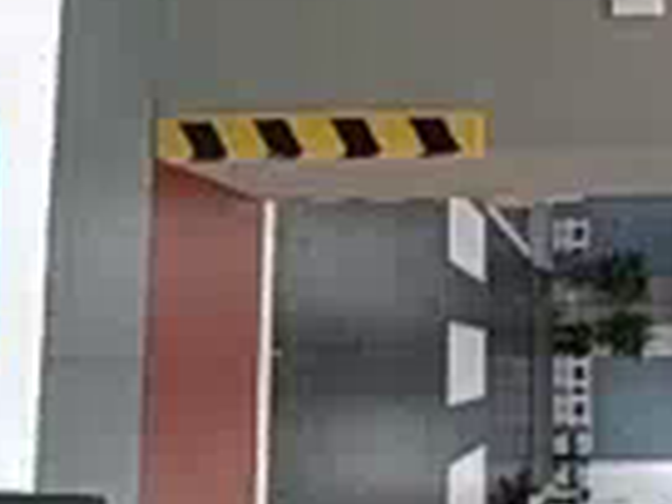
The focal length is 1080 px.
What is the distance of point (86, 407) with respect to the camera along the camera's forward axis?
2.359 metres

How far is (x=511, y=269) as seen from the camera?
35.208 ft

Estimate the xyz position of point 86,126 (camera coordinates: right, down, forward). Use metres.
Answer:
(-0.517, -0.271, 2.358)

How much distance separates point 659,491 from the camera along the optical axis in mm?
11168

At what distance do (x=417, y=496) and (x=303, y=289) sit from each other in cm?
243.0

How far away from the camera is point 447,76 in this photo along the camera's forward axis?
248.8 cm

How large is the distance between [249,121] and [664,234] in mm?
9690

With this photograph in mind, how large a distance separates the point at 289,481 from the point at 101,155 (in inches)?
70.58

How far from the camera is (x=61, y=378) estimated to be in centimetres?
227.2

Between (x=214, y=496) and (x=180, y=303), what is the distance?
1.979 feet

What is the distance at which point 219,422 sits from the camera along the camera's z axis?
10.490 feet

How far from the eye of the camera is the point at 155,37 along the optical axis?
8.784 feet

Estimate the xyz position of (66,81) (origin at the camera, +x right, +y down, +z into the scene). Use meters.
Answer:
(-0.541, -0.354, 2.285)

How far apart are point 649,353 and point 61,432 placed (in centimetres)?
994.5

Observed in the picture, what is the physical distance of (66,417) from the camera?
228.5cm

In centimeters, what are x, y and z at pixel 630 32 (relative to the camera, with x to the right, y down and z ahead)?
(67.8, -50.8, 238.7)

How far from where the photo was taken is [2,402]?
0.654 m

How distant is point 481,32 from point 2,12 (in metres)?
1.938
